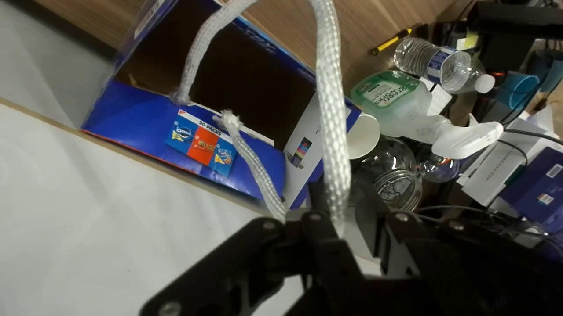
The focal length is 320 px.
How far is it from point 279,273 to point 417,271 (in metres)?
0.050

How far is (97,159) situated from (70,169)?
0.033 meters

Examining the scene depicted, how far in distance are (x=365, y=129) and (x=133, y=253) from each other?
0.446m

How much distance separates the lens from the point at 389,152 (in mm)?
655

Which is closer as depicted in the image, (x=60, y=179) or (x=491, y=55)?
(x=60, y=179)

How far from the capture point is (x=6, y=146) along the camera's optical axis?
222 millimetres

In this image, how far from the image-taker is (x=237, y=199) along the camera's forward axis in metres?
0.396

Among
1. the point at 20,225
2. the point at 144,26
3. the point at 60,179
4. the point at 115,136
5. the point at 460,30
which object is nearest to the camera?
the point at 20,225

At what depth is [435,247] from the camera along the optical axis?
100 mm

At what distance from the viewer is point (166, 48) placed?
1.612 feet

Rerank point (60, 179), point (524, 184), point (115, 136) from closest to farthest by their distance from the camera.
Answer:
1. point (60, 179)
2. point (115, 136)
3. point (524, 184)

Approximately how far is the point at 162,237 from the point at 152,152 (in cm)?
10.9

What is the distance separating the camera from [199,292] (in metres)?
0.087

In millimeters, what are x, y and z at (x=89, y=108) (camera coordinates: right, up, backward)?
(-202, 54, -337)

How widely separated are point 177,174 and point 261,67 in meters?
0.283

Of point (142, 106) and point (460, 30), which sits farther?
point (460, 30)

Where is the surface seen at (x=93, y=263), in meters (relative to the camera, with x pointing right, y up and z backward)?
(-0.113, -0.062, -0.193)

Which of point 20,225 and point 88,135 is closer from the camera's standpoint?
point 20,225

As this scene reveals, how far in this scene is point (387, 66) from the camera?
2.123 ft

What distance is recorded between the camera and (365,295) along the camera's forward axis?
0.078 metres

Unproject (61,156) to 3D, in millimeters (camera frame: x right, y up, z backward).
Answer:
(-173, 3, -252)

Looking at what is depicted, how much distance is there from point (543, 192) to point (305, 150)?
2.013 feet

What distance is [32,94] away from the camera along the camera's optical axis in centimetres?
29.2
